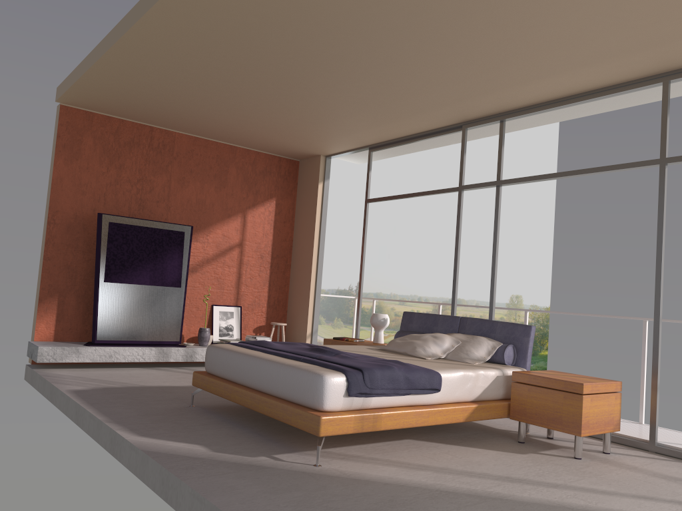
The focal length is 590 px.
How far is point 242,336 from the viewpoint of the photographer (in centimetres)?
864

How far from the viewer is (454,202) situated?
2569 cm

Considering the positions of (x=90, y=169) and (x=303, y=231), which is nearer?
(x=90, y=169)

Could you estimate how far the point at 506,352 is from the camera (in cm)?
525

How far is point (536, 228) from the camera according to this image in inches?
1003

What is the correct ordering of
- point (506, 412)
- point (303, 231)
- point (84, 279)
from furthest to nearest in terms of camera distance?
1. point (303, 231)
2. point (84, 279)
3. point (506, 412)

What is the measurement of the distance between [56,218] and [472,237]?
67.4ft

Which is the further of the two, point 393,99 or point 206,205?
point 206,205

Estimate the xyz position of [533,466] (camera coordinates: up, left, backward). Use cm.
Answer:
(-145, -132, -406)

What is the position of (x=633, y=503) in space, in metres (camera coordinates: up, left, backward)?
(-1.44, -1.69, -3.42)

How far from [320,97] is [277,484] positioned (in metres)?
4.20

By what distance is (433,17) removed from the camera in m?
4.34

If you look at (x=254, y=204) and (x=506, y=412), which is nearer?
(x=506, y=412)

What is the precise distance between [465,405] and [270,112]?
13.5 ft

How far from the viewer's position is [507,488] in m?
3.52

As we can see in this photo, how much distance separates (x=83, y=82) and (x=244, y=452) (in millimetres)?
4566

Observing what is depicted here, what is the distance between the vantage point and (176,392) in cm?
583

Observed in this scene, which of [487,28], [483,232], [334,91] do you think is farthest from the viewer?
[483,232]

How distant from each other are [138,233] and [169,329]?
1266 millimetres

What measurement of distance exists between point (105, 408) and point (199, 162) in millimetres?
4258

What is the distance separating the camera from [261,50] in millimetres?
5174

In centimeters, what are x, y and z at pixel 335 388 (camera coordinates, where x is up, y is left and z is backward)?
(-87, 4, -385)

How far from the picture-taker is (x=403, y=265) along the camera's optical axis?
25.6m
